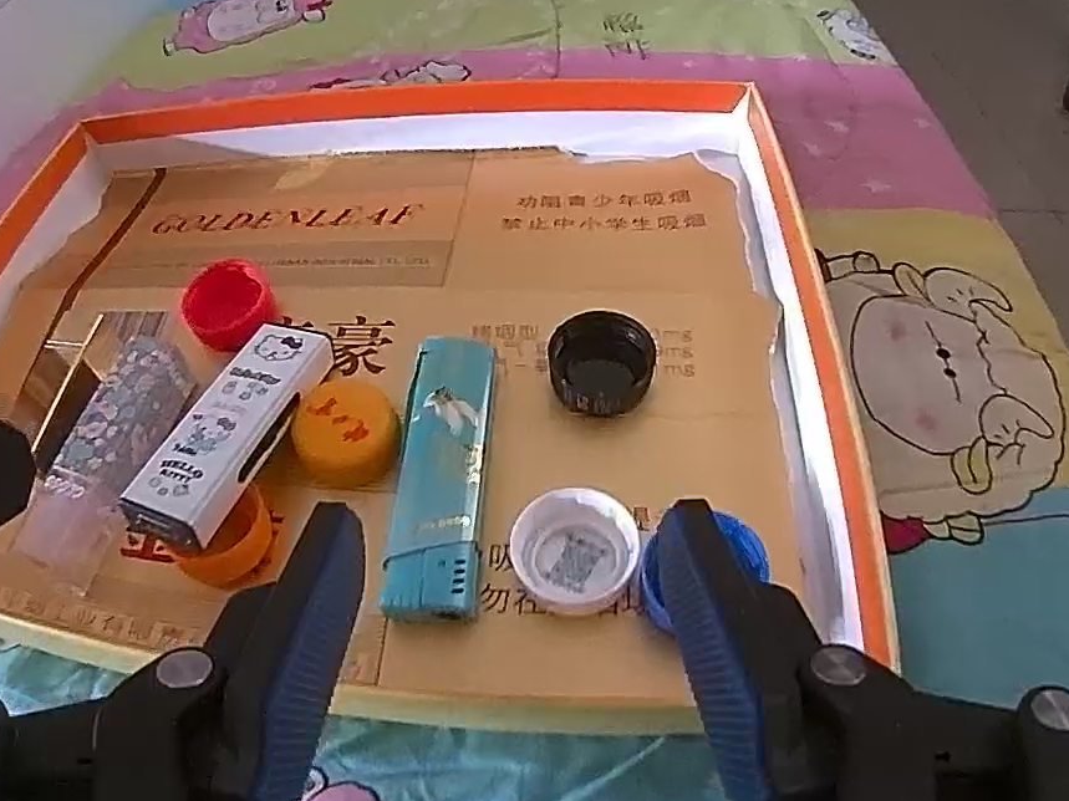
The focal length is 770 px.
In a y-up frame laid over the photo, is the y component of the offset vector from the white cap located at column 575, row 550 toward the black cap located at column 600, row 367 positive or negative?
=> positive
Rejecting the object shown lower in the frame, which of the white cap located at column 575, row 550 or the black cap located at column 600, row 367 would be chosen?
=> the black cap
